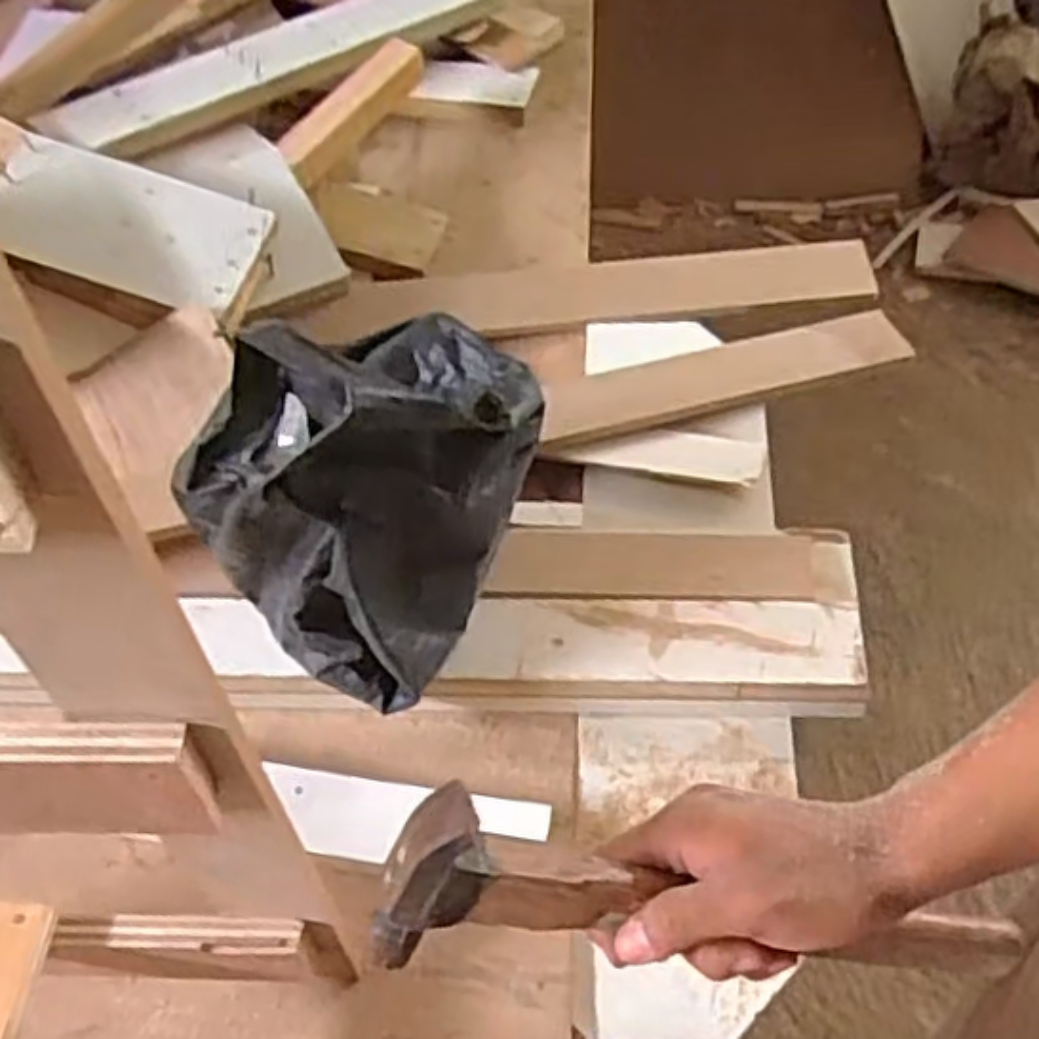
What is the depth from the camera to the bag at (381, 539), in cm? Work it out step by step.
Edge pixels: (457, 318), (298, 667)
Physical size across the view ≈ 19.6 cm
Apparent size = √((457 - 298)² + (667 - 318)²) = 384 px
Focal length ≈ 1120 px
Depth = focal length · physical size / apparent size = 1120 · 19.6 / 384 = 57.2 cm
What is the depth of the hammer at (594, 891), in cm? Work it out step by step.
Edge pixels: (371, 928), (1022, 933)
Physical size across the view ≈ 28.2 cm
Apparent size = √((1022 - 371)² + (933 - 928)²) = 651 px
Depth = focal length · physical size / apparent size = 1120 · 28.2 / 651 = 48.5 cm
